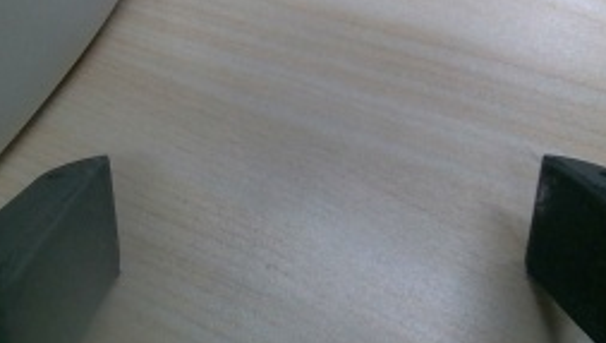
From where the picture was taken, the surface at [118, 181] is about 115 millimetres away.
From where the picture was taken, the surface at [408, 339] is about 104 millimetres away.
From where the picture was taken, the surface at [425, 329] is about 105 millimetres away.
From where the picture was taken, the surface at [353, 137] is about 121 millimetres away.
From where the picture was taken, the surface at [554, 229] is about 90 millimetres away.
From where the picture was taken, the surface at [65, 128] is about 119 millimetres away.
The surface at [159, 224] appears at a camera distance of 111 millimetres.
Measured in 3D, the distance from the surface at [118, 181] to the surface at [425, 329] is 72 millimetres.
